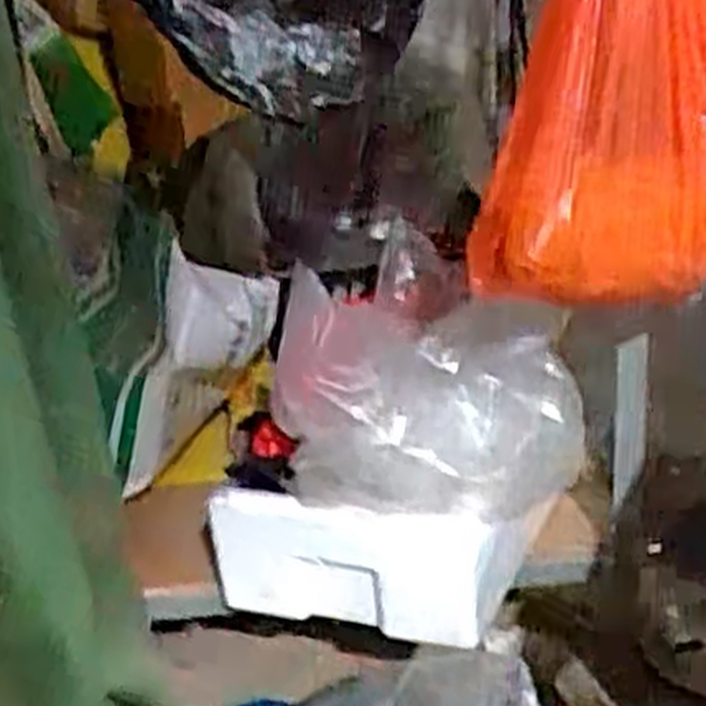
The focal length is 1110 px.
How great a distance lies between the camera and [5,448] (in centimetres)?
100.1

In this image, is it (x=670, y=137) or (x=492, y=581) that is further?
(x=492, y=581)

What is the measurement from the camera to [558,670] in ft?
4.039

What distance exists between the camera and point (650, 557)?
56.02 inches

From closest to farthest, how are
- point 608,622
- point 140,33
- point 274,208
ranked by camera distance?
point 608,622
point 274,208
point 140,33

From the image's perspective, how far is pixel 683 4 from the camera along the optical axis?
2.877ft

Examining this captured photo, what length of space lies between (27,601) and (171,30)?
1.764 ft

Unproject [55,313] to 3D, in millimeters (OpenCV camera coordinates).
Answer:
(-278, -37, 1023)

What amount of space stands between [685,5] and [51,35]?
6.054 feet

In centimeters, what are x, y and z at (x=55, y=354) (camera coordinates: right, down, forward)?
(-27.4, 0.1, 100.9)

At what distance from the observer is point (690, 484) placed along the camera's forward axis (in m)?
1.477

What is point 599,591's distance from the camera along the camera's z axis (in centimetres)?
140.8

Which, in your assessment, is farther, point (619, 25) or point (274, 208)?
point (274, 208)

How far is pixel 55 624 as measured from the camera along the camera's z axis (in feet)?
3.361

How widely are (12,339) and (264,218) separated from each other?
0.796m

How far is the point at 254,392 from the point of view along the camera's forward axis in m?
1.451

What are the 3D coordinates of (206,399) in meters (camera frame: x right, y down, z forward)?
(-0.179, 0.056, 1.347)

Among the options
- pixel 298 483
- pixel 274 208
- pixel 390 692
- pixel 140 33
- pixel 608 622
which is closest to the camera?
pixel 390 692

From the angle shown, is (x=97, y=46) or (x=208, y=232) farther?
(x=97, y=46)

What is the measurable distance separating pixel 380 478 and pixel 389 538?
0.063 meters

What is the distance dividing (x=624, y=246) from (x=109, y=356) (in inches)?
27.68

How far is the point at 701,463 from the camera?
1561mm
